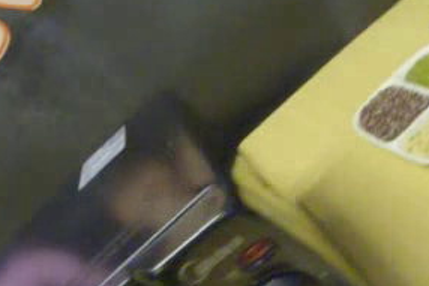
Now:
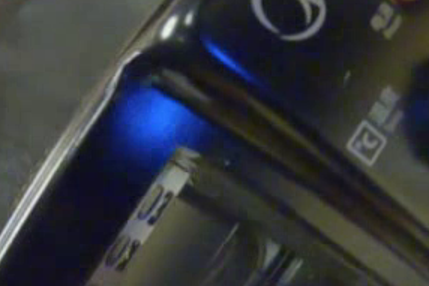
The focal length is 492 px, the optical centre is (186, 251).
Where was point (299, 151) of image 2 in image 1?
out of view
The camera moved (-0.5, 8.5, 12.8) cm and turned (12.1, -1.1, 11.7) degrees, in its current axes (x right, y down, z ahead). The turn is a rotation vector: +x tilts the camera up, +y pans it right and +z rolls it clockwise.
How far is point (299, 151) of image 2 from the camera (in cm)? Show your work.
Same point in image 1: out of view, so can't triangulate
Depth ≈ 7.4 cm
